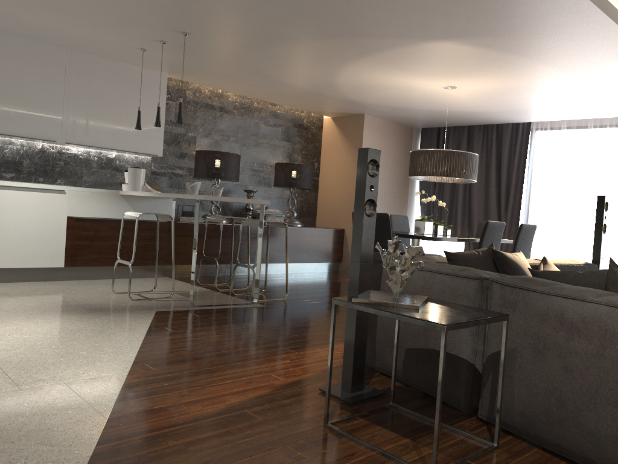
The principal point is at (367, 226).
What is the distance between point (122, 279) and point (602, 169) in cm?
655

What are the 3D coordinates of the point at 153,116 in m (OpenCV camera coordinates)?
(-2.62, -1.35, 6.50)

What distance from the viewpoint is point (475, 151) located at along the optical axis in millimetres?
8741

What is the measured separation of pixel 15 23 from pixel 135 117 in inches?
60.8

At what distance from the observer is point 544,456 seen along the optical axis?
2171 millimetres

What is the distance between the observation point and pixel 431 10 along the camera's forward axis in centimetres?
400

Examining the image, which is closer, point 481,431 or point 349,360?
point 481,431

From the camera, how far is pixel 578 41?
14.5 feet

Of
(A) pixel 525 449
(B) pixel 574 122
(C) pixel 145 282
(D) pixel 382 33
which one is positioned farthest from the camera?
(B) pixel 574 122

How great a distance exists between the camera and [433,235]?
5.97 metres

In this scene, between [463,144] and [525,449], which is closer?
[525,449]

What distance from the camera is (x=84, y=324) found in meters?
3.79

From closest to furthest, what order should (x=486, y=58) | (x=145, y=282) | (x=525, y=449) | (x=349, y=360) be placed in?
(x=525, y=449) → (x=349, y=360) → (x=486, y=58) → (x=145, y=282)

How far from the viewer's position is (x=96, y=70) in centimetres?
600

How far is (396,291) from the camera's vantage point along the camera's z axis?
2.31 m

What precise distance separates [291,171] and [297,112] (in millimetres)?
1204

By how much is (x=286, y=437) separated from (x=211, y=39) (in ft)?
13.5

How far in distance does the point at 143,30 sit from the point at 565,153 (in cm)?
601

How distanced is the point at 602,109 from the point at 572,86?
1231 mm

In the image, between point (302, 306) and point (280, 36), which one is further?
point (302, 306)

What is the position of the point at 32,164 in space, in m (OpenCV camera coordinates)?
(-3.72, -0.69, 5.89)

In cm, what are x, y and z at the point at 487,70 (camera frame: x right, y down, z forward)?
(124, -160, 544)

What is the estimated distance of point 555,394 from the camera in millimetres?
2102
